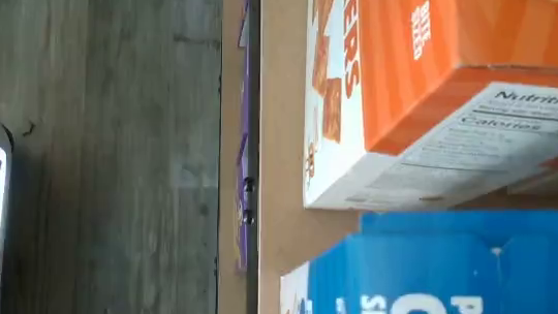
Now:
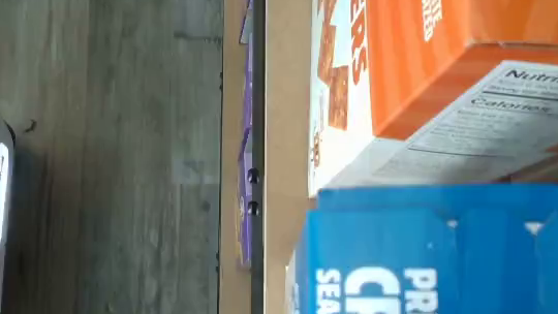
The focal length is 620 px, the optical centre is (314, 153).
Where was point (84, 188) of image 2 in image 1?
[82, 191]
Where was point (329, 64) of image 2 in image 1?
[323, 75]
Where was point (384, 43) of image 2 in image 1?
[376, 59]
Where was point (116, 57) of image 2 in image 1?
[115, 60]
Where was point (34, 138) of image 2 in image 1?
[32, 142]
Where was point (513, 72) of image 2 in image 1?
[502, 93]
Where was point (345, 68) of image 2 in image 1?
[338, 80]
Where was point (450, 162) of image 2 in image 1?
[443, 176]
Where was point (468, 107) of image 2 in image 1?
[459, 125]
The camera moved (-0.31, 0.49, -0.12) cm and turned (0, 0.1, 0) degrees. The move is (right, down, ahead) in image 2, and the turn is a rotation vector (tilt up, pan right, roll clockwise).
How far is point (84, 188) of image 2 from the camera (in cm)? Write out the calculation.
Match in image 1: (82, 191)
Lens distortion: small
With the camera's turn undone = (82, 191) rotated by (0, -0.1, 0) degrees = (81, 191)
Parallax in x = 81 − 84 = -3 px, too small to triangulate
Depth ≈ 99.8 cm
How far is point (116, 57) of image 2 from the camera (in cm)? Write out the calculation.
Match in image 1: (115, 60)
Lens distortion: small
With the camera's turn undone = (115, 60) rotated by (0, -0.1, 0) degrees = (114, 60)
Parallax in y = 60 − 57 = 3 px, too small to triangulate
Depth ≈ 106.0 cm
